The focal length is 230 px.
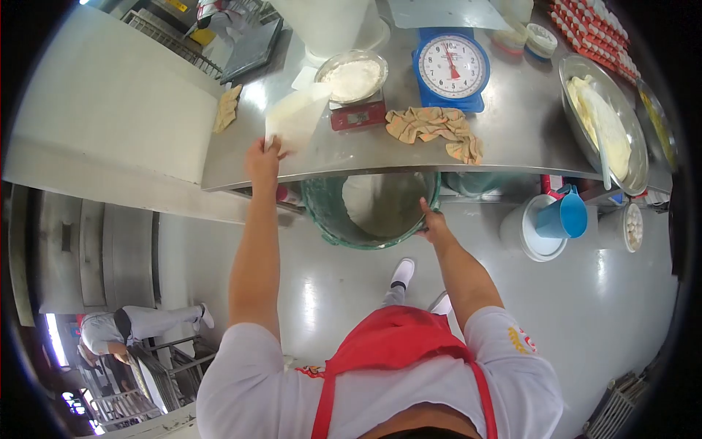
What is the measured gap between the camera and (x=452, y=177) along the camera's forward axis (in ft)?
3.38

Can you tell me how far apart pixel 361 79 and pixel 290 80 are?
32.4cm

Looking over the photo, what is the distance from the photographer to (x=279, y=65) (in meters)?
0.69

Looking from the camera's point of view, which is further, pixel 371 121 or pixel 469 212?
pixel 469 212

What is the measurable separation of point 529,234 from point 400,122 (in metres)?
0.79

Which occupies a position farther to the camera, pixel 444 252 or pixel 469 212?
pixel 469 212

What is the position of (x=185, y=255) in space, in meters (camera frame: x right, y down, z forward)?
(-1.661, 0.338, 1.907)

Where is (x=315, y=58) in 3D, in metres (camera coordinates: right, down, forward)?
(-0.100, -0.572, 0.618)

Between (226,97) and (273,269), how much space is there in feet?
2.66

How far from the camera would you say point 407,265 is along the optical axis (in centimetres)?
121.4

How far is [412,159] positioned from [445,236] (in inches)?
7.88

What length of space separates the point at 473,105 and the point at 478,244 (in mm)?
1026

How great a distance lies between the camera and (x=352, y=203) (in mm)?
1050

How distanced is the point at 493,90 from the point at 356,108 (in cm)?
39.2

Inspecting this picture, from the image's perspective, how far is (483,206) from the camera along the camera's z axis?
3.605ft

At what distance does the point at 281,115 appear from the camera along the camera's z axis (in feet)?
1.31

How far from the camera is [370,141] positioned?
541 mm

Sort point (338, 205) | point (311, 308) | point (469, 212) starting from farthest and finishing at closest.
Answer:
point (311, 308)
point (469, 212)
point (338, 205)

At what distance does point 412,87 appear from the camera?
539mm

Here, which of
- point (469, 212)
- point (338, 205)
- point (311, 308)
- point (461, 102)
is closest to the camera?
point (461, 102)

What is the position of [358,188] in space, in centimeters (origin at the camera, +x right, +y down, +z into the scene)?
(6.7, -16.7, 105.3)

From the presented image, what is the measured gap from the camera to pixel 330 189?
91.0cm
